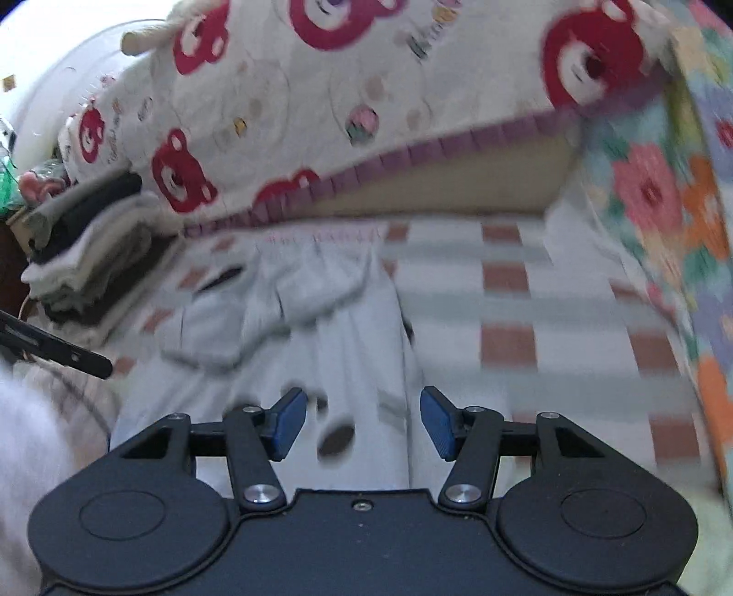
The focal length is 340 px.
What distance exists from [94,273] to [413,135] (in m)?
0.71

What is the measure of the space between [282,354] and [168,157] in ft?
2.26

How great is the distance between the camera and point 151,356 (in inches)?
18.99

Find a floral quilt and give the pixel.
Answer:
[660, 202]

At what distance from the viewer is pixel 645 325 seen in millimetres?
309

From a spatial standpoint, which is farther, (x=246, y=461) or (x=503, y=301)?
(x=503, y=301)

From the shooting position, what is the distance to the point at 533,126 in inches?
18.67

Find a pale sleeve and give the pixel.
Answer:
[28, 440]

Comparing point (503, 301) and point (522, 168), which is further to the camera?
point (522, 168)

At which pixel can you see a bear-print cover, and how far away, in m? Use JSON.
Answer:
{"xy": [284, 106], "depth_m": 0.596}

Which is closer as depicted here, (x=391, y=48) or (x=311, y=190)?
(x=391, y=48)

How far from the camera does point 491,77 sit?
442 millimetres

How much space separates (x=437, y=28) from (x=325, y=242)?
1.453ft

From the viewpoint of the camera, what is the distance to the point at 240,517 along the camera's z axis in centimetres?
5.0

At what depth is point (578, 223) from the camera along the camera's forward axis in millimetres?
475

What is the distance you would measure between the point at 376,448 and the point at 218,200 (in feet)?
2.40

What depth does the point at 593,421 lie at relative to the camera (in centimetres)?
26.0

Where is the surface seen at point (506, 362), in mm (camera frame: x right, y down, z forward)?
(160, 54, 342)

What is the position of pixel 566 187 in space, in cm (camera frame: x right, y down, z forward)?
(38.7, -22.9, 51.9)

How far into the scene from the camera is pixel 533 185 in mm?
554
